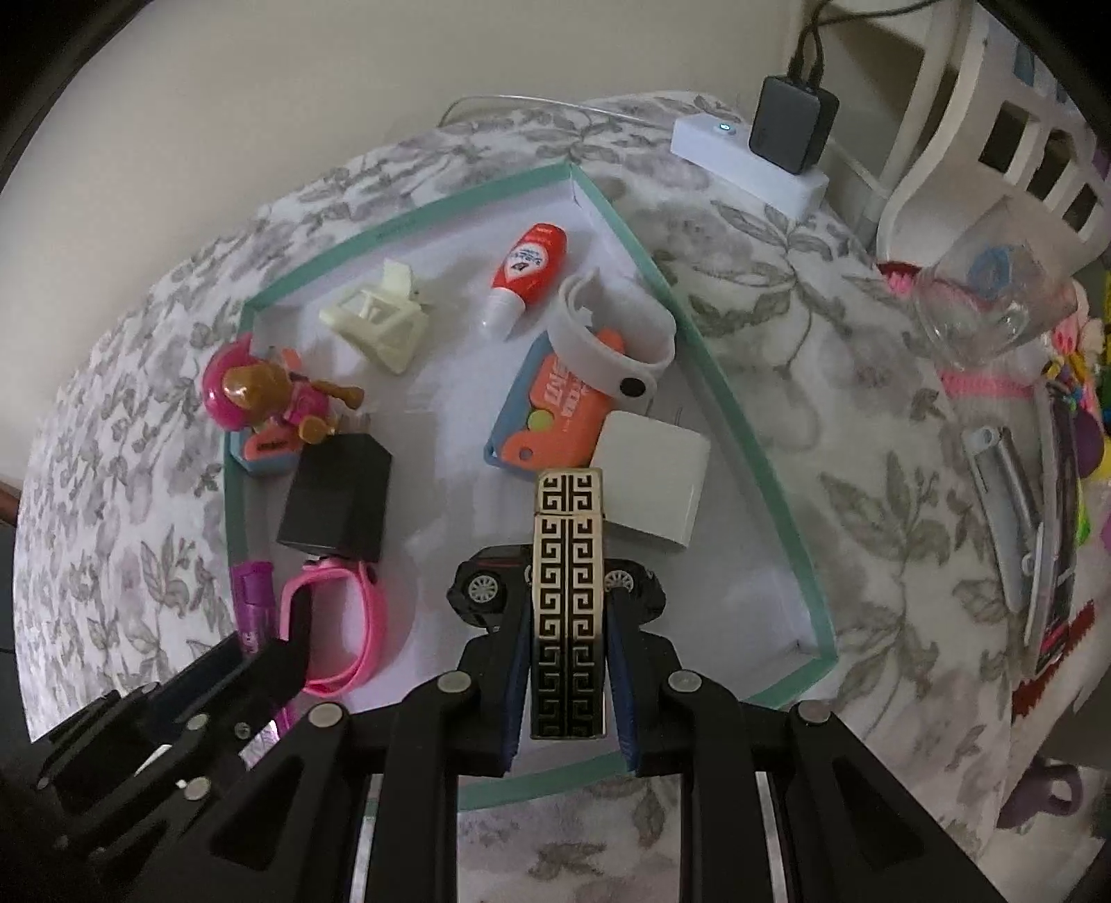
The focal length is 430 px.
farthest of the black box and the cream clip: cream clip
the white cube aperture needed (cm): 4
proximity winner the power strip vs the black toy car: black toy car
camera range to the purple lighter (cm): 11
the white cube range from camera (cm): 15
